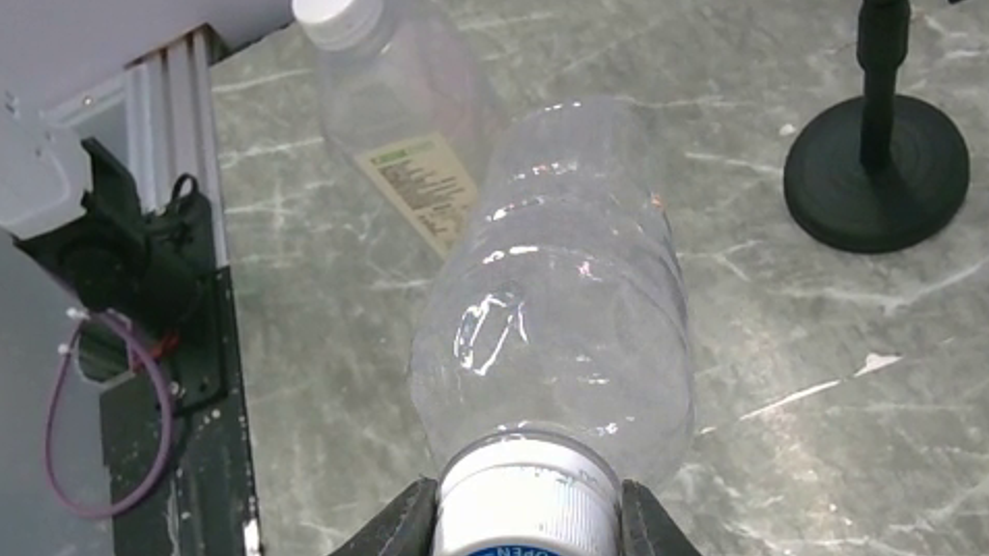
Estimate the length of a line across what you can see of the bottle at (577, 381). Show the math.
Physical span: about 5.7 cm
Edge pixels: (413, 393), (690, 374)
Span in the image = sqrt((690 - 413)^2 + (393 - 374)^2) = 278 px
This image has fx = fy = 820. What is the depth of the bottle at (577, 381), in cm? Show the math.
Depth = focal length * physical span / span in the image = 820 * 5.7 / 278 = 16.8 cm
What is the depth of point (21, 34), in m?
0.730
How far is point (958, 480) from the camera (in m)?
0.441
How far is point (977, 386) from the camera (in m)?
0.454
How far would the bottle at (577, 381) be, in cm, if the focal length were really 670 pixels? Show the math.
Depth = focal length * physical span / span in the image = 670 * 5.7 / 278 = 13.7 cm
